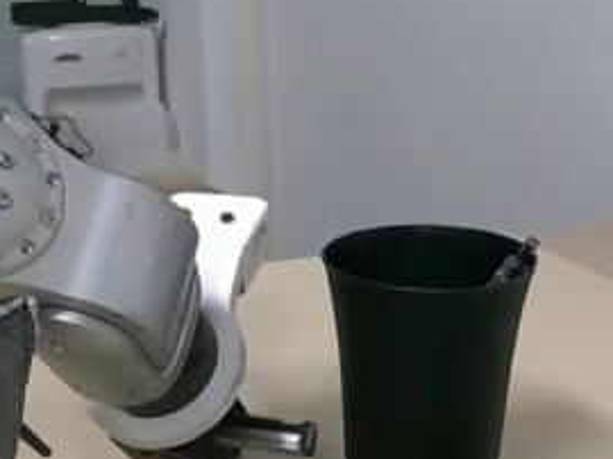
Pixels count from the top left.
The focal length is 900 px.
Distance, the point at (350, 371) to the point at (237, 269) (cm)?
approximately 6.1cm
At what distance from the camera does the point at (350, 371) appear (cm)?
approximately 34.9cm
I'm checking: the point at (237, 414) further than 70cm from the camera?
no
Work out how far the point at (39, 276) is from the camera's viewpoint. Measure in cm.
approximately 25.5cm
